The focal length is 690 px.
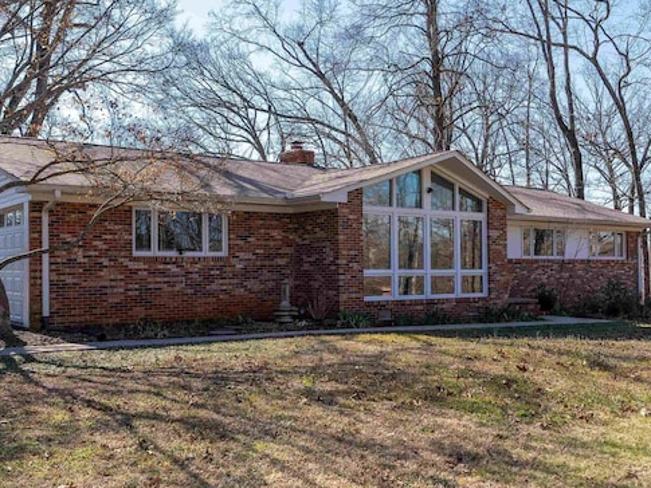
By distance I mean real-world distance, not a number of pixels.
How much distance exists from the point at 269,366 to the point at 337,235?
18.0 ft

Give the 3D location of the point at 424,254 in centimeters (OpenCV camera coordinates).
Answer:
(221, 23, 1549)

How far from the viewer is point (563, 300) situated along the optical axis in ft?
65.7

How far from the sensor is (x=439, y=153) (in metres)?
15.0

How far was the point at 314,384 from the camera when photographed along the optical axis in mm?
8060

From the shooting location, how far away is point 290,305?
48.0 ft

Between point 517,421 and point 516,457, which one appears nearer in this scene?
point 516,457

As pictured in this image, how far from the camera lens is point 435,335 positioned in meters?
12.7

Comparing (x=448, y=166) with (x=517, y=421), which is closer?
(x=517, y=421)

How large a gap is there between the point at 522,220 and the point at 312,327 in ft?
27.0

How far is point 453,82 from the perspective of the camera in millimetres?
28119

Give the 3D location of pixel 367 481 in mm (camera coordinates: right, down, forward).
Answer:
(297, 1709, 4946)

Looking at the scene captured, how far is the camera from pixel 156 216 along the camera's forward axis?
13445 mm

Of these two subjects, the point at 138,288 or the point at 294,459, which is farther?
the point at 138,288

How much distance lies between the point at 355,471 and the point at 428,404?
7.77ft

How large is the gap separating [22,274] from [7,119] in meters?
3.13

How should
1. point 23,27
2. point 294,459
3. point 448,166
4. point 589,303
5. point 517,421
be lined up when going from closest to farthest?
point 294,459 < point 517,421 < point 23,27 < point 448,166 < point 589,303

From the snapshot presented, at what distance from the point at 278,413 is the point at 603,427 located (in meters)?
3.13

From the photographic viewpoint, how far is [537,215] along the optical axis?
19017mm

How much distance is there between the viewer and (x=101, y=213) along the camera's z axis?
1227cm

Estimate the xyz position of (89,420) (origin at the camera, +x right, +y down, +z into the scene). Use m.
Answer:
(-2.18, 1.63, 6.26)

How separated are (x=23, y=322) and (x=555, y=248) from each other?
14.5 metres

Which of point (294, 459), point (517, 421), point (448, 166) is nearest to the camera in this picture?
point (294, 459)
